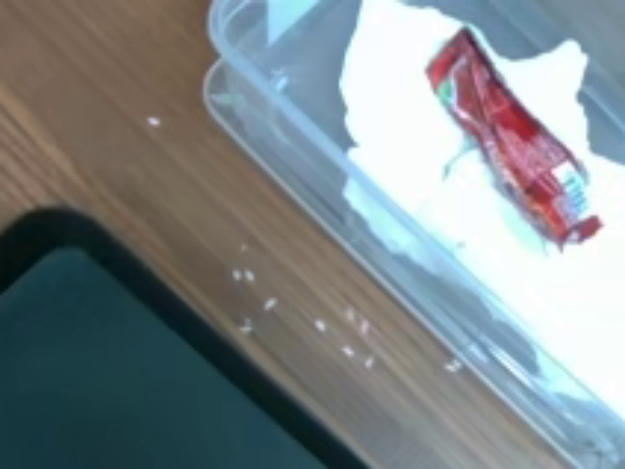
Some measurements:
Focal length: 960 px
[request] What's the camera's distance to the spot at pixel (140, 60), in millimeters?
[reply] 552
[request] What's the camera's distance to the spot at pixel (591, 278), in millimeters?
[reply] 524
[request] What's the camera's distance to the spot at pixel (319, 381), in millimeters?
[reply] 514
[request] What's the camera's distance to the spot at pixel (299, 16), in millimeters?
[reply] 538
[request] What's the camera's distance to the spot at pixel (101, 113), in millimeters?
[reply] 542
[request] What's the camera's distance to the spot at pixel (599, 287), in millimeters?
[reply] 524
